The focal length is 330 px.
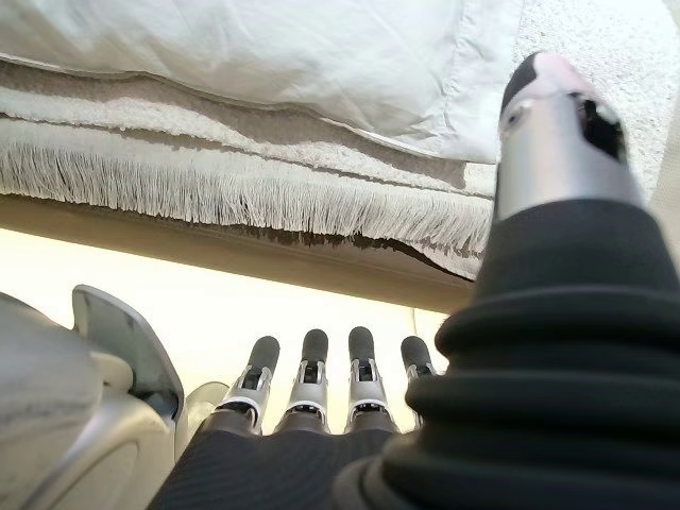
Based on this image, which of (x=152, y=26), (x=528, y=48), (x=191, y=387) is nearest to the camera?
(x=152, y=26)

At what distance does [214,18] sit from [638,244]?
8.06 inches

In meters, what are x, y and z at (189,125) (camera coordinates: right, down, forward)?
(-0.096, -0.085, 0.205)

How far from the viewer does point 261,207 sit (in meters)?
0.223

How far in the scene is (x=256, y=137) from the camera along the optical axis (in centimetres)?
21.5

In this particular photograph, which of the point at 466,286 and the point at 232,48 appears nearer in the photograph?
the point at 232,48

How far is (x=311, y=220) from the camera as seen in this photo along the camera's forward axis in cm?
22.9

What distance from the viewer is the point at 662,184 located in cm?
29.6

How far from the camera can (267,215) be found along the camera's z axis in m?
0.225

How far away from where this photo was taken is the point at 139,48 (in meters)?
0.172

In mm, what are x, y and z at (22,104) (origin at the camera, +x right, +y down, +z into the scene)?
(-194, -95, 194)

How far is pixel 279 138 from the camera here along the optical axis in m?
0.216

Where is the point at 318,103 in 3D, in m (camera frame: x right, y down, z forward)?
(-0.014, -0.095, 0.197)

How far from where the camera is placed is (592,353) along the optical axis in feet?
0.149

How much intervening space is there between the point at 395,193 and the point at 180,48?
0.513ft

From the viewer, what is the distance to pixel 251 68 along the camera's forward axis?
0.597 feet

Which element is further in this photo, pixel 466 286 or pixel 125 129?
pixel 466 286

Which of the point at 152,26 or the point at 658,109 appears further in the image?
the point at 658,109

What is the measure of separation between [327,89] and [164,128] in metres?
0.104

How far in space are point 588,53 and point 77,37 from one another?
36.3cm

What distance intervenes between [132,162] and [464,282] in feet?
0.965

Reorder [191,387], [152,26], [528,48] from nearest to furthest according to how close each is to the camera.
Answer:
[152,26]
[528,48]
[191,387]

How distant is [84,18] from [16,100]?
0.256ft
